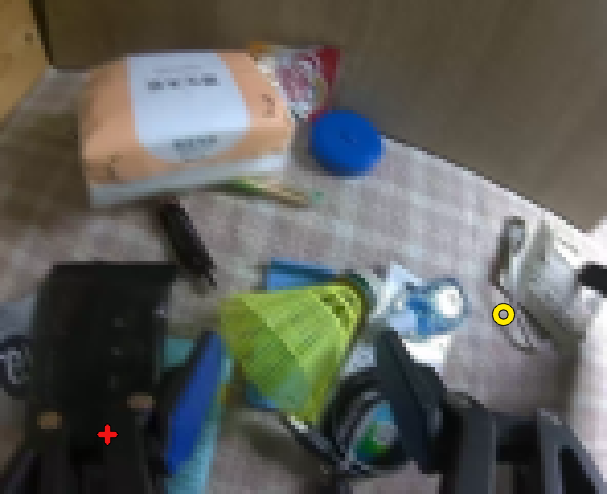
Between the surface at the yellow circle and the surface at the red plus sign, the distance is 0.235 meters.
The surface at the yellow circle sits 0.200 meters from the camera.
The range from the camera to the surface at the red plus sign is 0.056 meters.
